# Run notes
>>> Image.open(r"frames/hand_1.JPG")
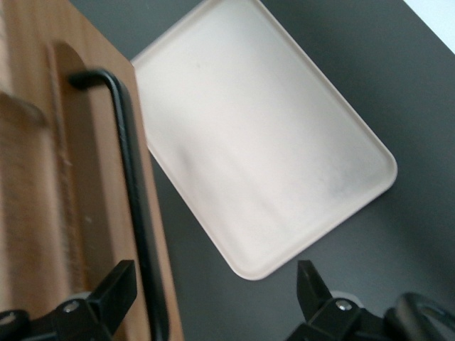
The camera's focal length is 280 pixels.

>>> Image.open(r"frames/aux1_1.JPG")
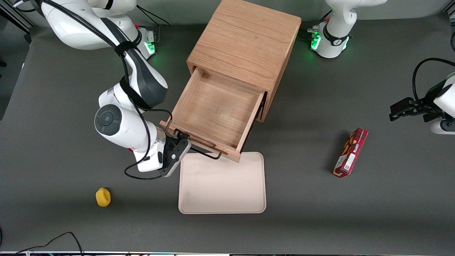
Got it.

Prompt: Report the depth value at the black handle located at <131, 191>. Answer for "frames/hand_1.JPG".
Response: 175 mm

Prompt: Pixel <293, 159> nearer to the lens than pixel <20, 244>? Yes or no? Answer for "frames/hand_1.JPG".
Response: no

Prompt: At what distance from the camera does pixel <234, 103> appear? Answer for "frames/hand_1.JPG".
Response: 413 mm

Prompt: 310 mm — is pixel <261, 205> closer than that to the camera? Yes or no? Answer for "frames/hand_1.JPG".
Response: no

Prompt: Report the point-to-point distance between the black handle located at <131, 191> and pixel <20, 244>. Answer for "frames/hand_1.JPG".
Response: 62 mm

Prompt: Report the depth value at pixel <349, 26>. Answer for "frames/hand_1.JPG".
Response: 397 mm

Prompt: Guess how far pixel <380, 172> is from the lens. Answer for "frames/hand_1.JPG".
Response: 377 mm

